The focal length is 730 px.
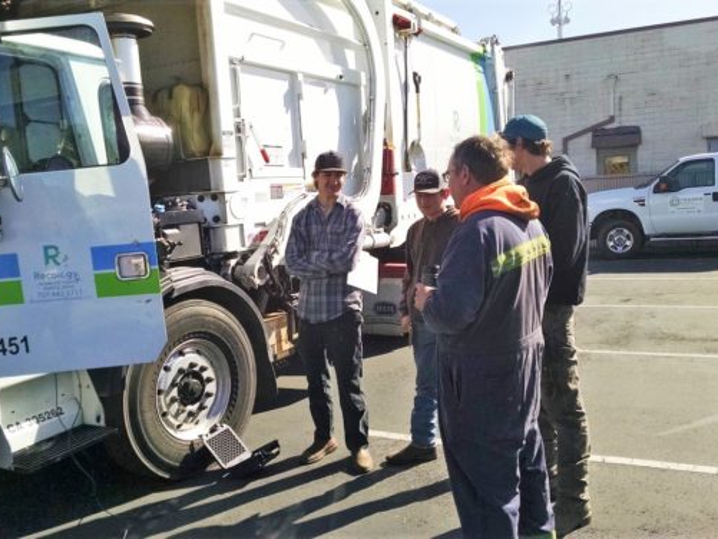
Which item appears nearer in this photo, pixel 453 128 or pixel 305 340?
pixel 305 340

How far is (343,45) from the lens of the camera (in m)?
6.23

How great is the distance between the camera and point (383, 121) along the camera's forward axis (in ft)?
21.6

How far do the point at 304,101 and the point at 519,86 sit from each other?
56.8ft

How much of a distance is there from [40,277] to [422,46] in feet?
17.3

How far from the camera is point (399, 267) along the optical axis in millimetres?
6991

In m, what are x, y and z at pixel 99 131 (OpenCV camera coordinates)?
(-1.30, -0.69, 3.67)

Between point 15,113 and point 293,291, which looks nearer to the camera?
point 15,113

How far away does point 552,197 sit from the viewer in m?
3.52

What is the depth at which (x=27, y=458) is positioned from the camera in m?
3.56

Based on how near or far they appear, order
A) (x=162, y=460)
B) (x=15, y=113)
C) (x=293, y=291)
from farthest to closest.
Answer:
(x=293, y=291) > (x=162, y=460) > (x=15, y=113)

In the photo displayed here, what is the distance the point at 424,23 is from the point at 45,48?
16.1 ft

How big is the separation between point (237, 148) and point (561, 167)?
2286mm

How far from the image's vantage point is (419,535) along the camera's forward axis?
3.61m

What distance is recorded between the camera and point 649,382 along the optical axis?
6.12 m

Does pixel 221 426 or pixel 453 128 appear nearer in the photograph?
pixel 221 426

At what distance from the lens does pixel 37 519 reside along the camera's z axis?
3.98 m

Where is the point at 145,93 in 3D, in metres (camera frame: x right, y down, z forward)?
(-1.48, -1.22, 5.07)

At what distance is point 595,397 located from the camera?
5.76 meters

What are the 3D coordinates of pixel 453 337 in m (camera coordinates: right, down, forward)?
(0.36, 0.26, 2.75)

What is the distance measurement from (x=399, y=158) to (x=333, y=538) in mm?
4038

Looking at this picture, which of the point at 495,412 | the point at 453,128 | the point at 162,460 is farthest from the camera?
the point at 453,128

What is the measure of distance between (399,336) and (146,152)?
4019 mm
